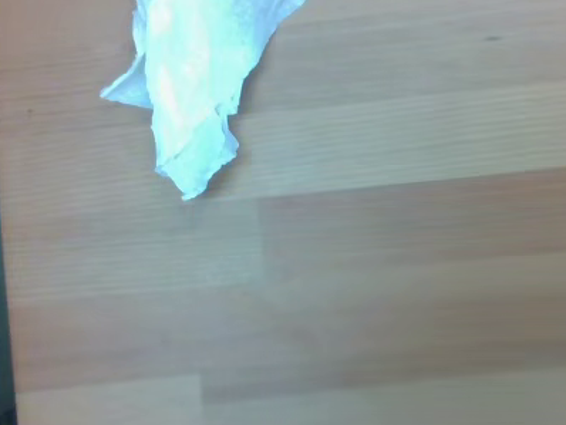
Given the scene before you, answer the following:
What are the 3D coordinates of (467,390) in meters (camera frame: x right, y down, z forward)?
(0.094, 0.091, 0.426)

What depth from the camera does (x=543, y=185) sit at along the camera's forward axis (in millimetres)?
430

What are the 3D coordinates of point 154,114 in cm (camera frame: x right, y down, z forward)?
(-6.4, -4.9, 43.7)

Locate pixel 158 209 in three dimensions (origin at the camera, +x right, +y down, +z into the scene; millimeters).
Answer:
(-64, -1, 446)

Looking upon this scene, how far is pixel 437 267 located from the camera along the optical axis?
432mm

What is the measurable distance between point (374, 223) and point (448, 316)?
61mm

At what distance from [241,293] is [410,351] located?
9.2 centimetres

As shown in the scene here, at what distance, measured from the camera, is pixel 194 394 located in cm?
43.8

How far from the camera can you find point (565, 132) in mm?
431

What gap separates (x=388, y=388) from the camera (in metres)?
0.430

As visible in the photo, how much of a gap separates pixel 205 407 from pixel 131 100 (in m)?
0.162

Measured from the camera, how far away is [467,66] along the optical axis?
0.437 meters

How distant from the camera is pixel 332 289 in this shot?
436 millimetres

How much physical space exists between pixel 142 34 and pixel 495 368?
24.8cm

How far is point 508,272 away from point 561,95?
95 mm

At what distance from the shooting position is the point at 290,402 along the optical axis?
0.433 metres

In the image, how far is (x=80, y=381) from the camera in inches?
17.44

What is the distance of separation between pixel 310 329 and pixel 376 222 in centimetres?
6.4
